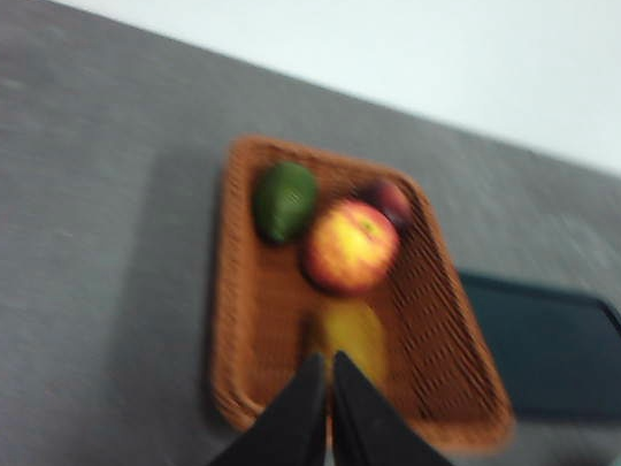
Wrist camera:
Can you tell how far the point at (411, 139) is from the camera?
Around 73.3 cm

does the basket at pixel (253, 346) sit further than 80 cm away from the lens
No

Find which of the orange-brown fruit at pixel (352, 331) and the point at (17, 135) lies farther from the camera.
The point at (17, 135)

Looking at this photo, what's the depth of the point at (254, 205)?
Around 44.1 cm

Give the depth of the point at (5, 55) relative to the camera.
Around 54.3 cm

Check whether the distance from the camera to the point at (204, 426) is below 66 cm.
Yes

